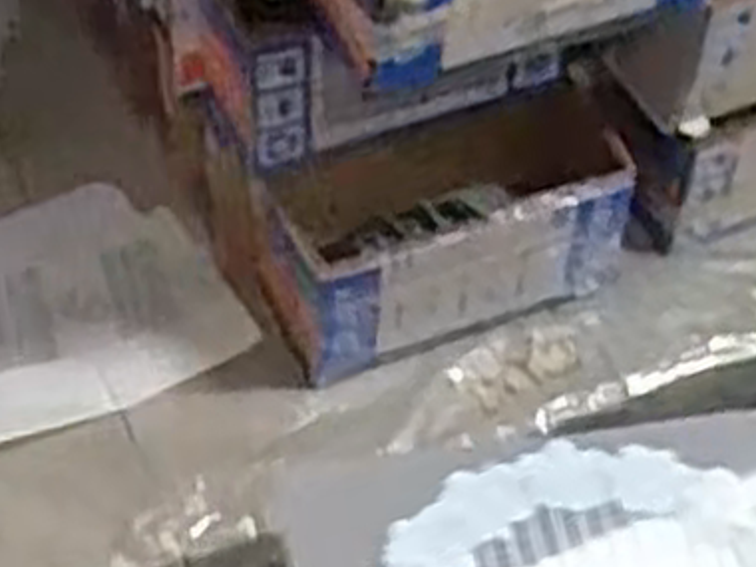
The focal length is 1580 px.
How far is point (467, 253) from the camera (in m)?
0.68
